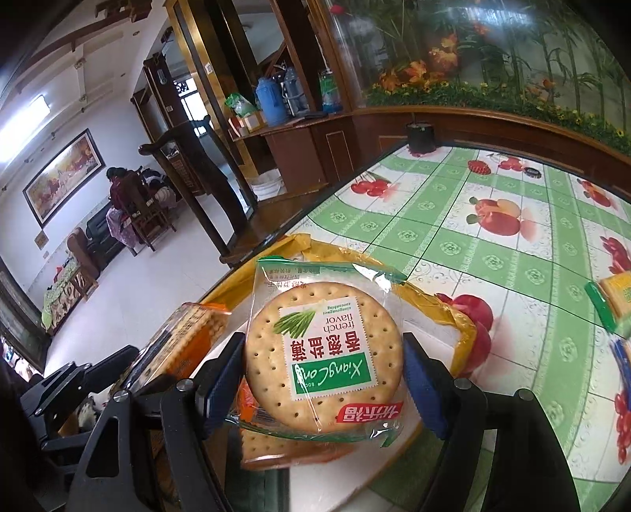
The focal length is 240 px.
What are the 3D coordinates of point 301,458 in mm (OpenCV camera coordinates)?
(-12, 110, 110)

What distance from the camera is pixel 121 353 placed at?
0.123 metres

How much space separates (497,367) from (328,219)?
25.4cm

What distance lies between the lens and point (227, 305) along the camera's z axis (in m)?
0.209

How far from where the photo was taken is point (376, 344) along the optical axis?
10.1 cm

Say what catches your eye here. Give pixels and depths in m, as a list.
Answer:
- tray [453,315]: 0.134 m
- round cracker pack [323,346]: 0.101 m
- black cup [421,136]: 0.390 m
- green fruit-print cloth [493,220]: 0.231 m

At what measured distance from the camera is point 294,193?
1.063 metres

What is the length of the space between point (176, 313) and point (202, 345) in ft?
0.134

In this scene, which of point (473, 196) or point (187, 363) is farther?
point (473, 196)

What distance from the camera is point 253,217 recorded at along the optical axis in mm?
1009

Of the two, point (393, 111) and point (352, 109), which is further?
point (352, 109)

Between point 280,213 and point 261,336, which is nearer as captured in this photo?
point 261,336

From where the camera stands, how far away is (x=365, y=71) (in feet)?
3.063

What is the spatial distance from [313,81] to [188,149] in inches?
34.44

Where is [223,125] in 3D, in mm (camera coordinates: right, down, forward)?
(-781, -1167, 1571)

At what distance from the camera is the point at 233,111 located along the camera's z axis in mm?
1471

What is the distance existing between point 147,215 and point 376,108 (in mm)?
2704

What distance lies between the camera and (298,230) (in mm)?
297
